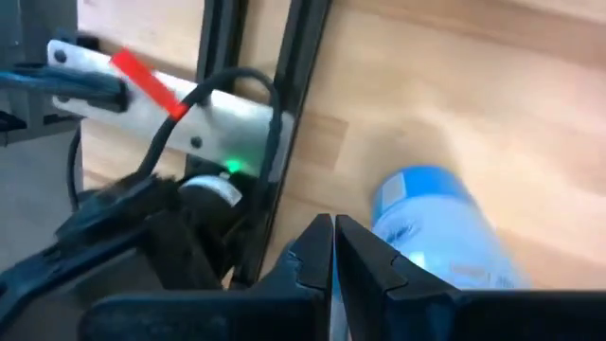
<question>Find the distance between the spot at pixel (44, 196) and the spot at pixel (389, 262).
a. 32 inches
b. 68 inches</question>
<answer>b. 68 inches</answer>
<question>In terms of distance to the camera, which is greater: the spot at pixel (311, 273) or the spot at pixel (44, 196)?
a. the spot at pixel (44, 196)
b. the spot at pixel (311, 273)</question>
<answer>a. the spot at pixel (44, 196)</answer>
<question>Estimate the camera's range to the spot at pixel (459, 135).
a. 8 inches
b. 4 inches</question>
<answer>a. 8 inches</answer>
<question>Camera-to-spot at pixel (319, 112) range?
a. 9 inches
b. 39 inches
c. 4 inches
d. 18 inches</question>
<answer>a. 9 inches</answer>
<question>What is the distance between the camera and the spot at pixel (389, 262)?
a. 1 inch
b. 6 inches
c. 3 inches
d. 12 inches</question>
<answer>c. 3 inches</answer>
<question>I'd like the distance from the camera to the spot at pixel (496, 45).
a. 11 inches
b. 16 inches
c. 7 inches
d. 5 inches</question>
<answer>c. 7 inches</answer>
